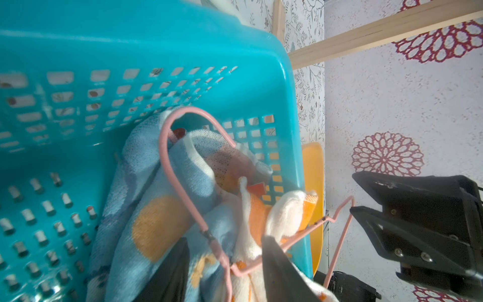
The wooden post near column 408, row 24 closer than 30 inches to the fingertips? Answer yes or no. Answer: Yes.
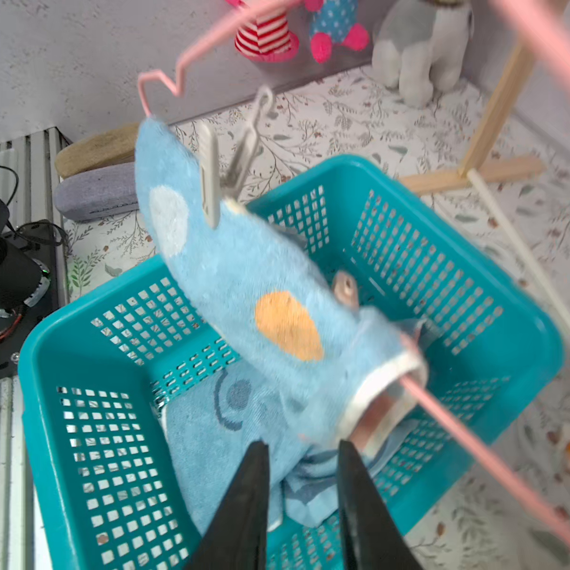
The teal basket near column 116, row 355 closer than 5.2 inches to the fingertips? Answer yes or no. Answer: No.
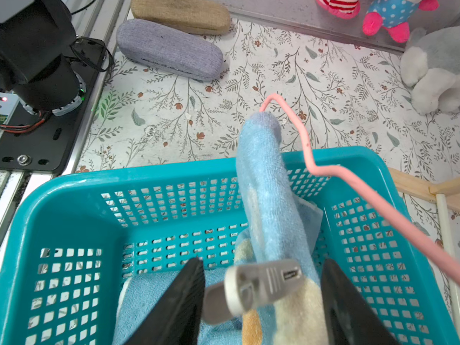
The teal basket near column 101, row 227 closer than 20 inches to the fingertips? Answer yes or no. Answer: Yes.
